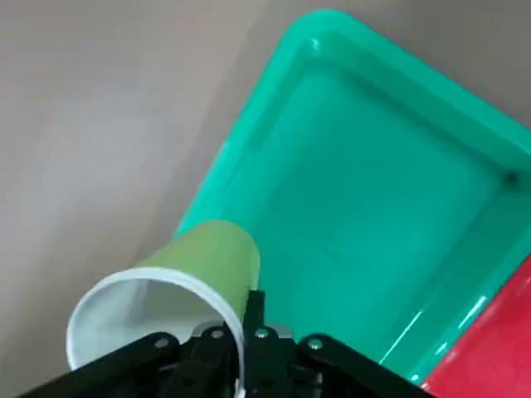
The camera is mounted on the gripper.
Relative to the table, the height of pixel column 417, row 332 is 0.6 inches.
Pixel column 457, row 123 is 1.0 inches above the table.
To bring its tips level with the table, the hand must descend 5.9 inches.
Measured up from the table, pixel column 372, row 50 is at 1.5 inches.
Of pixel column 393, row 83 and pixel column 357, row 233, pixel column 357, row 233 is lower.
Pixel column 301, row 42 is 1.1 inches above the table.
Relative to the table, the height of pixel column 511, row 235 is 1.2 inches.
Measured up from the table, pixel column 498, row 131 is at 1.5 inches.
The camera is 11.4 inches above the table.
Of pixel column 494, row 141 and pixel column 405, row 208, pixel column 494, row 141 is higher.
